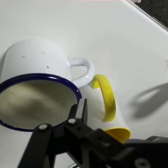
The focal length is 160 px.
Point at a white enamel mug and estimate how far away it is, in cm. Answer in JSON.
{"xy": [37, 59], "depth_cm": 16.4}
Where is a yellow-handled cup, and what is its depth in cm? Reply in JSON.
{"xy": [95, 109], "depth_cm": 23.1}
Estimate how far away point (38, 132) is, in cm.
10.1
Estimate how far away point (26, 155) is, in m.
0.082
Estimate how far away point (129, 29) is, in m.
0.224
